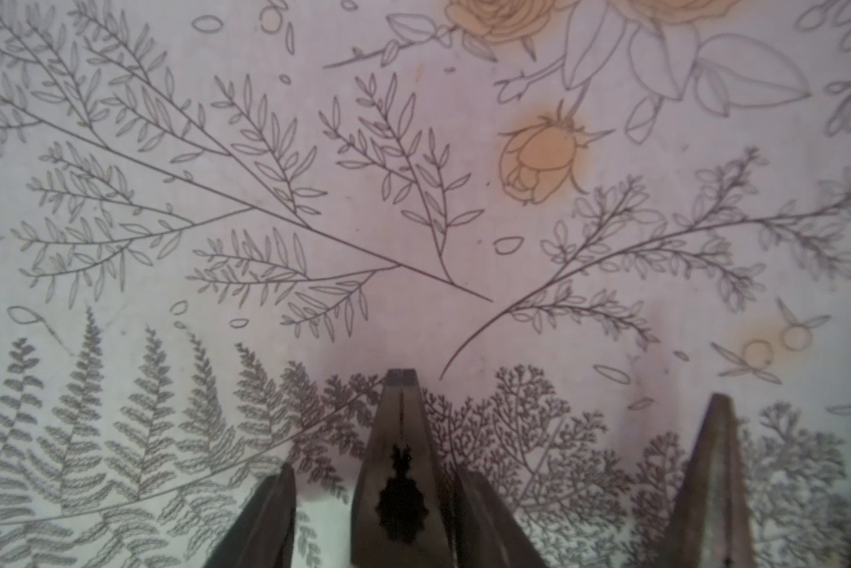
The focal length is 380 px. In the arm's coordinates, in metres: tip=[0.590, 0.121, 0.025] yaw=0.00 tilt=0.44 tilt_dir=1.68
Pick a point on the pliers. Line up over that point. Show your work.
Pliers: pixel (446, 564)
Going straight down, the gripper lands at: (372, 485)
Offset right in the image ≈ 0.017 m
Offset up in the image ≈ -0.007 m
Image right, in the arm's axes = (cos(yaw), sin(yaw)) = (cos(0.00), sin(0.00)) = (1.000, 0.000)
Image up, in the arm's axes = (-sin(yaw), cos(yaw)) = (0.000, 1.000)
Move = offset right · image right + offset up · image up = 0.017 · (1.000, 0.000) + (-0.007) · (0.000, 1.000) = (0.017, -0.007) m
Target = tip + move = (0.590, 0.121) + (0.017, -0.007) = (0.607, 0.114) m
Distance to move = √(0.017² + (-0.007)²) = 0.018 m
Lined up to begin with (within 0.02 m)? 0.018 < 0.02, so yes
